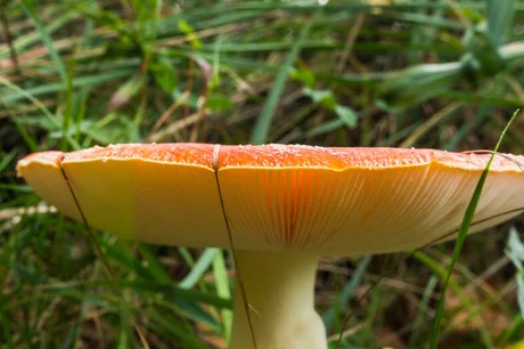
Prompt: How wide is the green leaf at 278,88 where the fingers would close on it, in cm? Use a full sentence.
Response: The span of the green leaf at 278,88 from edge to edge is 0.5 cm.

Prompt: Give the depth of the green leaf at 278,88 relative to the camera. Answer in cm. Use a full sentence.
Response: The green leaf at 278,88 is at a depth of 35.5 cm.

